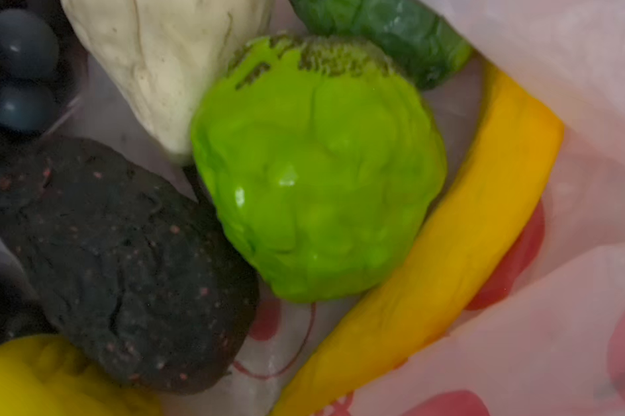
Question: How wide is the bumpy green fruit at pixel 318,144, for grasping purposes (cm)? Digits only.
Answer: 5.7

